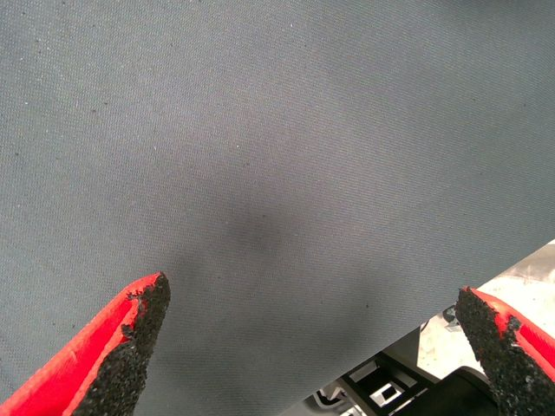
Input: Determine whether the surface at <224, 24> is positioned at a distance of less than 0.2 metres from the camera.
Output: yes
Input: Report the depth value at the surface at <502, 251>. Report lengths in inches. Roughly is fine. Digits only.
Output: 7
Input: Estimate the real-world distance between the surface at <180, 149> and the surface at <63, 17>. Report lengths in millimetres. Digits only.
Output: 59
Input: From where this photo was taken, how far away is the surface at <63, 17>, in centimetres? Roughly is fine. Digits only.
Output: 12
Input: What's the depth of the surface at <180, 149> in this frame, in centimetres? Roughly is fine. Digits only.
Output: 13
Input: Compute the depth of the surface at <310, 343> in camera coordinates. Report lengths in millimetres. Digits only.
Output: 161
